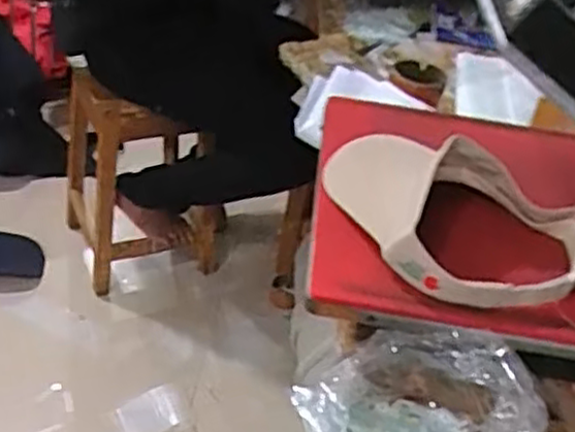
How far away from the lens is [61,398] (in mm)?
1591

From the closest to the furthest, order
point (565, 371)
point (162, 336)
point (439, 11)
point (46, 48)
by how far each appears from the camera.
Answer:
point (565, 371) < point (439, 11) < point (162, 336) < point (46, 48)

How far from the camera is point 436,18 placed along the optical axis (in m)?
1.586

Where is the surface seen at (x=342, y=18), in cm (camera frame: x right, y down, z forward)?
(11.0, -40.2, 158.7)

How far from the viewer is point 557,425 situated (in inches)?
28.43

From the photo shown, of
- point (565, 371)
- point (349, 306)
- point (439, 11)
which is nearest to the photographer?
point (349, 306)

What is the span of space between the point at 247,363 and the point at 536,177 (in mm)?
936

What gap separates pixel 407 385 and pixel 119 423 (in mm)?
997

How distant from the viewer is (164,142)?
180.4cm

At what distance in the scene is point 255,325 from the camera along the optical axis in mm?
1779

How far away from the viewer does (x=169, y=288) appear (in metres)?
1.919

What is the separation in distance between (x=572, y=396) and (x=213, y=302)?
1245 mm

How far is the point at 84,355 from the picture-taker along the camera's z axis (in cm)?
169.2

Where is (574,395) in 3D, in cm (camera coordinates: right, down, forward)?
(28.5, 17.9, 76.0)

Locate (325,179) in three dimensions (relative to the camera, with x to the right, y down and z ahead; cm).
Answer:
(4.0, -3.7, 80.4)

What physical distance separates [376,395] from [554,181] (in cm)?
43.2

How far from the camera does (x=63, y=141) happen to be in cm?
236.5

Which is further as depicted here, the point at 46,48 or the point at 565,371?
the point at 46,48

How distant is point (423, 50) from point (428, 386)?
92.6 centimetres

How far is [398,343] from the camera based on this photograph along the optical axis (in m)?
0.676

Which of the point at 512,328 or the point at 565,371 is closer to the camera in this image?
the point at 512,328

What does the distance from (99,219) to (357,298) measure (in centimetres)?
126.0

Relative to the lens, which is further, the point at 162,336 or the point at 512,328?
the point at 162,336
